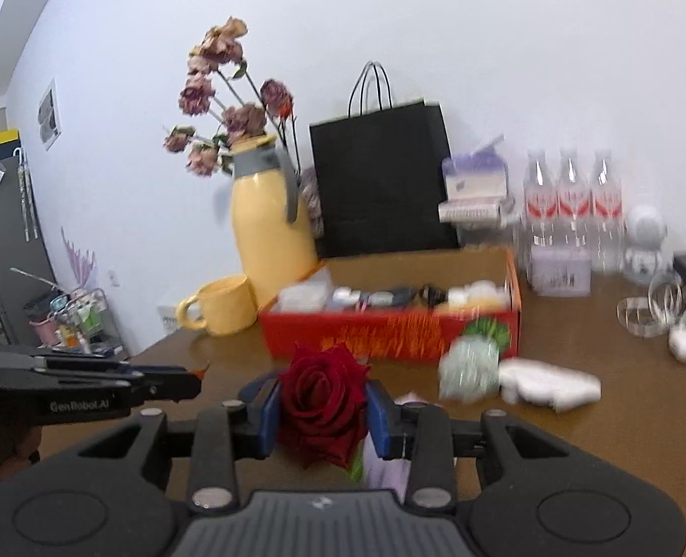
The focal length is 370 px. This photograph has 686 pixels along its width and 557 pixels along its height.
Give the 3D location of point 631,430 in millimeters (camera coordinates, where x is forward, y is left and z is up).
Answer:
(234, -255, -126)

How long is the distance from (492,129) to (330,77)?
35.1 centimetres

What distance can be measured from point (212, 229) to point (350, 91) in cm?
59.6

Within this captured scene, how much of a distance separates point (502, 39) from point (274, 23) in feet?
1.690

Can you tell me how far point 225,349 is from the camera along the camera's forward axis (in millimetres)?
547

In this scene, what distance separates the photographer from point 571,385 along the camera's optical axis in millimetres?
292

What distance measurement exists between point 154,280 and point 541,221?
1337mm

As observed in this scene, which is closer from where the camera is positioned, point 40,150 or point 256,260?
point 256,260

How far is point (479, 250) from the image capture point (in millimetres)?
556

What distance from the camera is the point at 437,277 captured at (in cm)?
59.2

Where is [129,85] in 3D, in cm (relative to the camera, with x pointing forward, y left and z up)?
(105.6, 75.2, 70.9)

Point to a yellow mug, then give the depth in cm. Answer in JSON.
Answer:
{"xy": [225, 310], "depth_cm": 59.0}

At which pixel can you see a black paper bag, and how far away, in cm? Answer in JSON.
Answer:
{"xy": [383, 179], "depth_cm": 63.6}

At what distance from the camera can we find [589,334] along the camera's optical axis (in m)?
0.391

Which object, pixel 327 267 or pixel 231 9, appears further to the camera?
pixel 231 9

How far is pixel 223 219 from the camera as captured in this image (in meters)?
1.029

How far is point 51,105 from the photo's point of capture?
56.20 inches

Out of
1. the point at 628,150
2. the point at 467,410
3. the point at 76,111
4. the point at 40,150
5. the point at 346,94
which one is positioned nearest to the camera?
the point at 467,410

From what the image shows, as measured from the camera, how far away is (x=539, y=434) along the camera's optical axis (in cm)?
7.3
